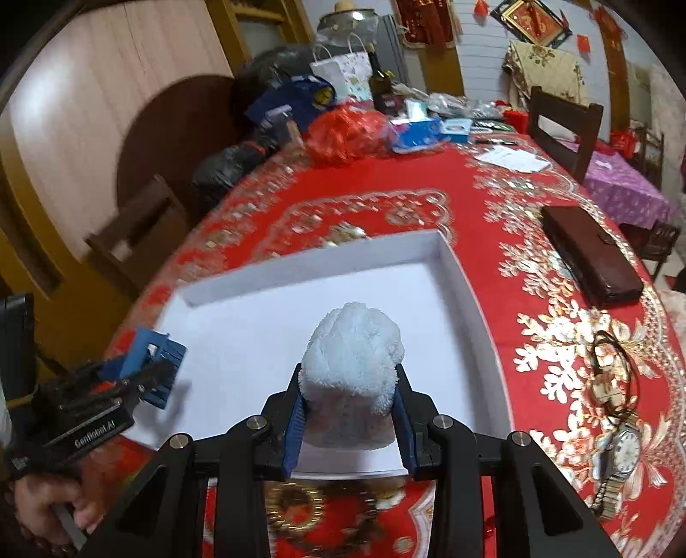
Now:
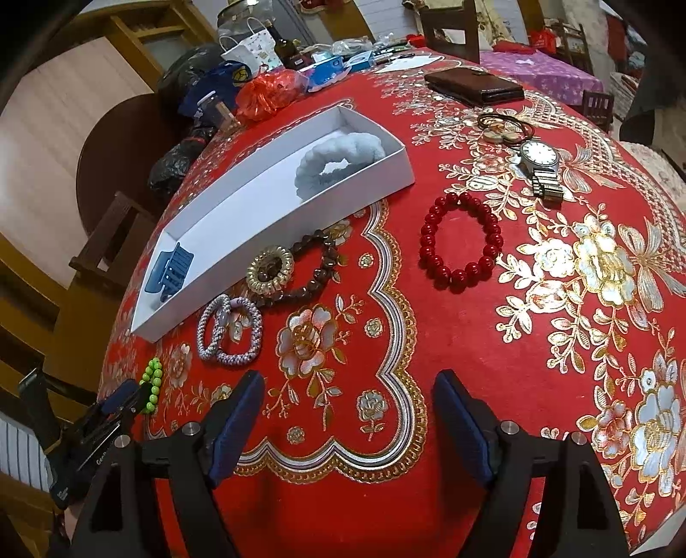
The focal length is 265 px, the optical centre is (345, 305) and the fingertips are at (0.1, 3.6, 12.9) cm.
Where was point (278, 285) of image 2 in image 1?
[301, 532]
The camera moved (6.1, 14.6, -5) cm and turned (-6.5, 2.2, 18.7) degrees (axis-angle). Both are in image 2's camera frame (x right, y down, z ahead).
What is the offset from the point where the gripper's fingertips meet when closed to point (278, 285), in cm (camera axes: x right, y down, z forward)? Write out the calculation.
Match in image 1: (301, 532)
Lens distortion: too large to triangulate
Depth ≈ 18.4 cm
Right of the camera = (x - centre x) * depth / focal length = (278 - 345) * 18.4 / 265 = -4.7 cm
Down from the camera = (y - centre y) * depth / focal length = (285 - 305) * 18.4 / 265 = -1.4 cm
Offset = (right, down, depth) - fingertips = (-4.7, -1.4, 18.4) - (0.1, 3.6, 12.9) = (-4.8, -5.0, 5.5) cm
Would closing now pinch that exact spot? no
